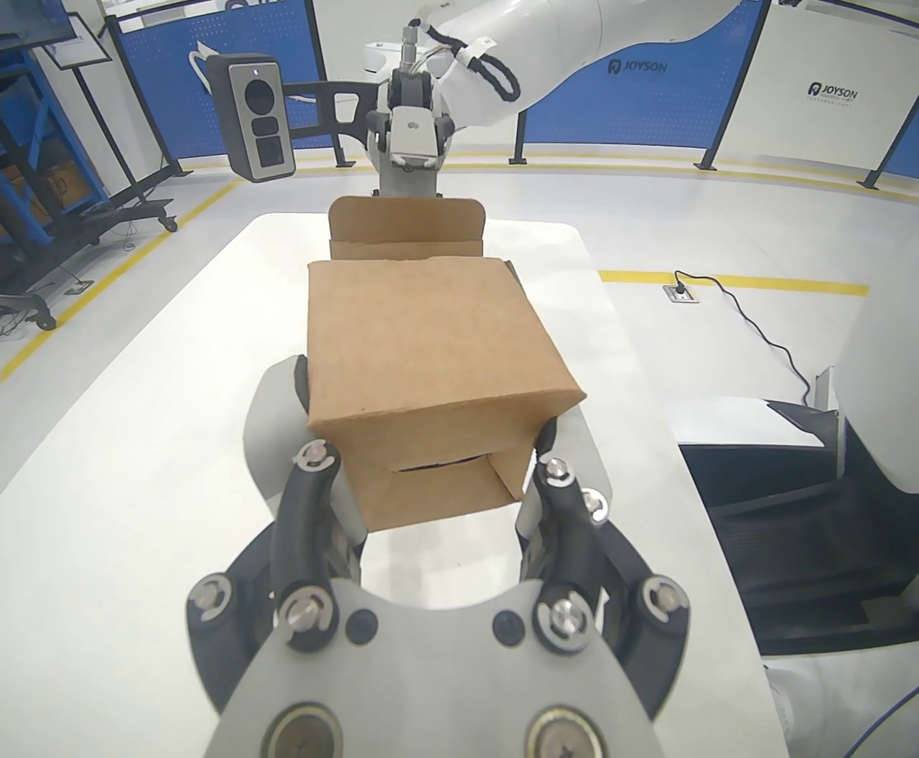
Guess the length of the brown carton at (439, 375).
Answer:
approximately 0.159 m
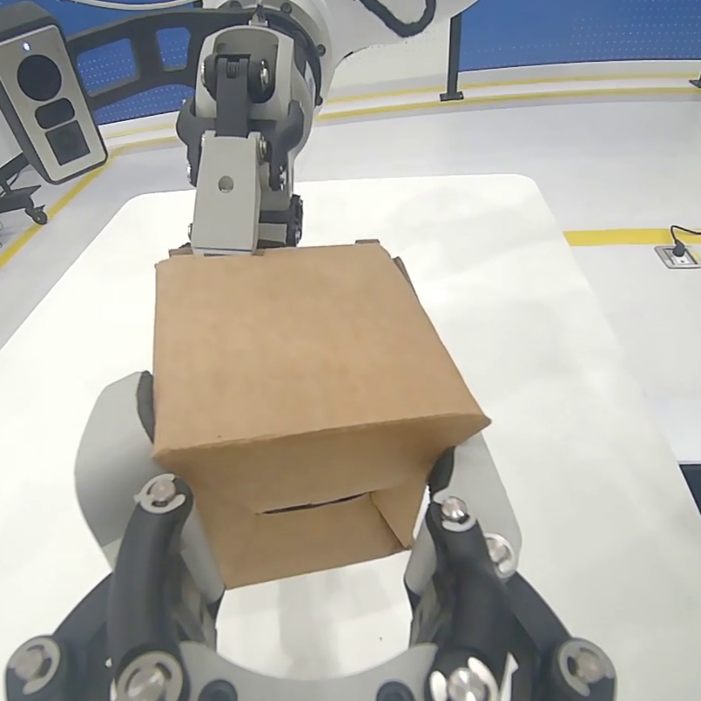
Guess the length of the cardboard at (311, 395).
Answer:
approximately 0.114 m
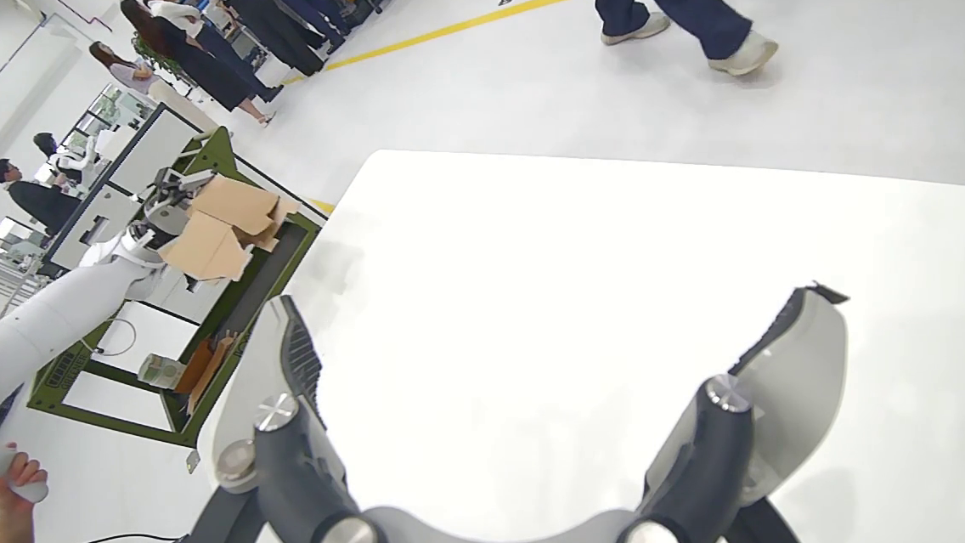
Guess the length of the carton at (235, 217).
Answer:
approximately 0.155 m
